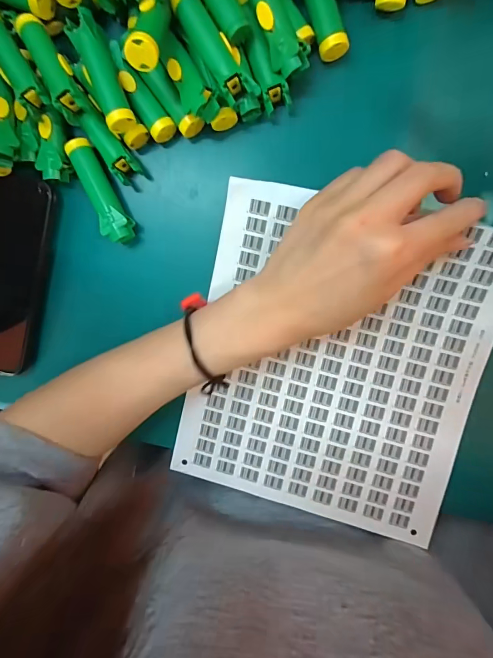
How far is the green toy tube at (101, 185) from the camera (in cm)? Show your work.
Edges: (68, 140), (126, 243)
Physical span ≈ 9.1 cm
Span in the image = √((126 - 68)² + (243 - 140)²) = 118 px
Focal length ≈ 360 px
Distance from the camera = focal length × physical span / span in the image = 360 × 9.1 / 118 = 27.8 cm
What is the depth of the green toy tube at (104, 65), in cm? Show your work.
Edges: (78, 13), (128, 132)
Physical span ≈ 9.0 cm
Span in the image = √((128 - 78)² + (132 - 13)²) = 129 px
Distance from the camera = focal length × physical span / span in the image = 360 × 9.0 / 129 = 25.1 cm
